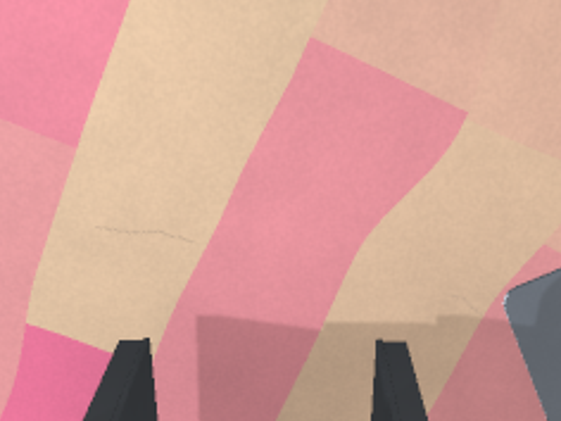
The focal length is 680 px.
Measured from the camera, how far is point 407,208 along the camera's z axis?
113 mm

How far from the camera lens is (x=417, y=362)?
0.401 feet

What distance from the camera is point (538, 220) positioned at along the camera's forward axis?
114 mm

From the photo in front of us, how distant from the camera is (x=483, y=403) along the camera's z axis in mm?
125

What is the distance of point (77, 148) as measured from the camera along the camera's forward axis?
4.35 inches

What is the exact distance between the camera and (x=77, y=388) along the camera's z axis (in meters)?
0.124
